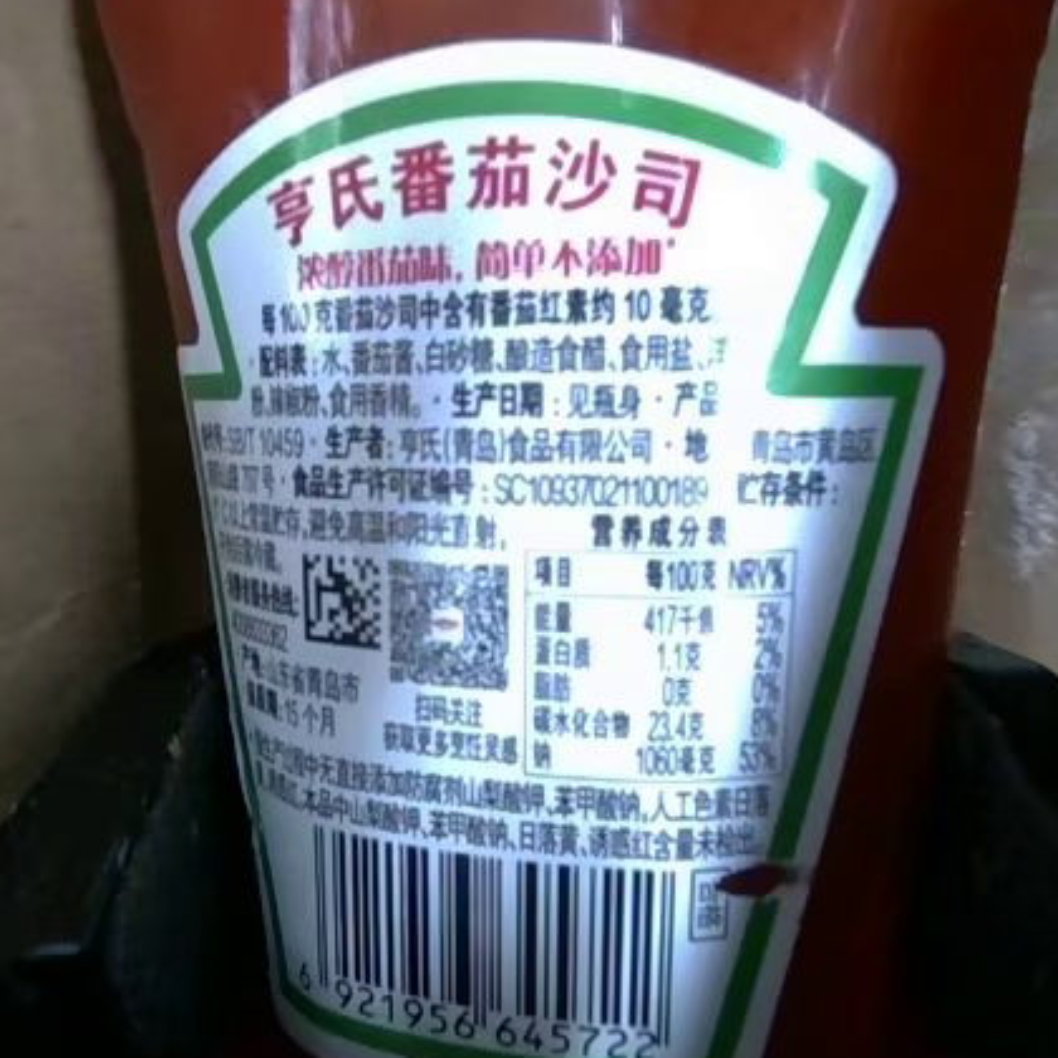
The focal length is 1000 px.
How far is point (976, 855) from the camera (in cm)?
6.9
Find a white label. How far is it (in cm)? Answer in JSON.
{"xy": [560, 439], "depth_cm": 6.0}
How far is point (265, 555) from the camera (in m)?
0.07
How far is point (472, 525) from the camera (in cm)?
6.1
